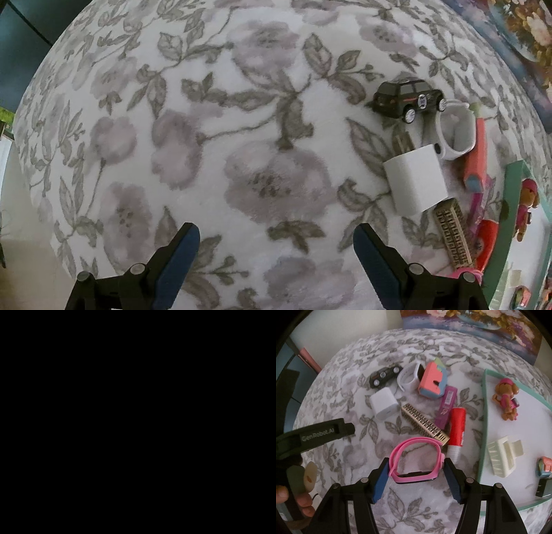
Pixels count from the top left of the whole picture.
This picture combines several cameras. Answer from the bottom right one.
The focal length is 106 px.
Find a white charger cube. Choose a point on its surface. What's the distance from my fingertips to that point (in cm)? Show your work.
Where the fingertips would meet: pixel (416, 460), depth ≈ 12.9 cm
White charger cube: pixel (384, 403), depth ≈ 15.0 cm
Ahead = object depth - fingertip depth = 15.0 - 12.9 = 2.1 cm
Right of the fingertips ≈ -4.9 cm
Down from the fingertips ≈ -7.9 cm
Total distance = sqrt(ahead^2 + right^2 + down^2) = sqrt(2.1^2 + (-4.9)^2 + (-7.9)^2) = 9.5 cm
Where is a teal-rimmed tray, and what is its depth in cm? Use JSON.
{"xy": [486, 413], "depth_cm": 12.3}
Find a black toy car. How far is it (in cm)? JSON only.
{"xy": [384, 376], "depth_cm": 16.9}
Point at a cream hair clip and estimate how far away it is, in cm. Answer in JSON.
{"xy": [503, 456], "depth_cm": 9.4}
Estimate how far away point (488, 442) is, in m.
0.13
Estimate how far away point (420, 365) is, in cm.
16.0
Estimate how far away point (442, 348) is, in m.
0.21
